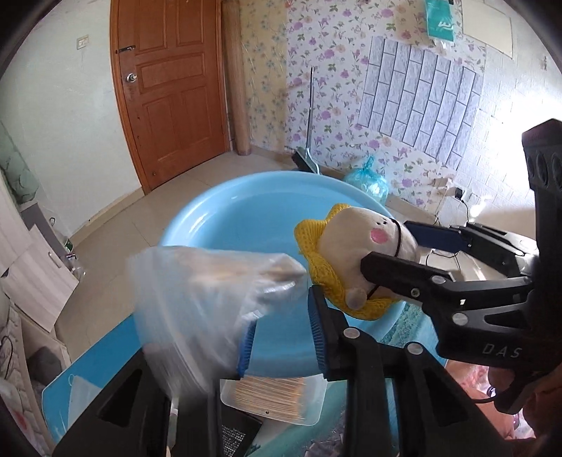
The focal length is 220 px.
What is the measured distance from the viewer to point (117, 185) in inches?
45.67

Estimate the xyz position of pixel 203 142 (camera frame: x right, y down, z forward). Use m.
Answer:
(-0.661, -0.777, 1.606)

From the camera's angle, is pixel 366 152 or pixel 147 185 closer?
pixel 366 152

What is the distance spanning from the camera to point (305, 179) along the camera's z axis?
0.289 m

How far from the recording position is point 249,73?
1.331 meters

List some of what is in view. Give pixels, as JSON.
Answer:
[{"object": "clear plastic bag", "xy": [197, 299]}]

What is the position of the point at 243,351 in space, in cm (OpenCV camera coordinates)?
(-1.5, 4.5, 7.5)

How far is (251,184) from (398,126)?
1121 millimetres

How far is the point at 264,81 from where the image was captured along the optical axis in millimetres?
1308

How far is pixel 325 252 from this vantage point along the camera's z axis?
14.4 cm

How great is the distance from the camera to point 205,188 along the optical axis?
1.431m

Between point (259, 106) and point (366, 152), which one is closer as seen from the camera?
point (366, 152)

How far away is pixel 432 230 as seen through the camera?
139 millimetres

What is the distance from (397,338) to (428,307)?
0.558 ft

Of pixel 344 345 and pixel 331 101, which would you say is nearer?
pixel 344 345

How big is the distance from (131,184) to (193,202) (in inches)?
57.32

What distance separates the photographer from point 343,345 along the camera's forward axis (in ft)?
0.239

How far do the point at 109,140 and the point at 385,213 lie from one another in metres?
1.557
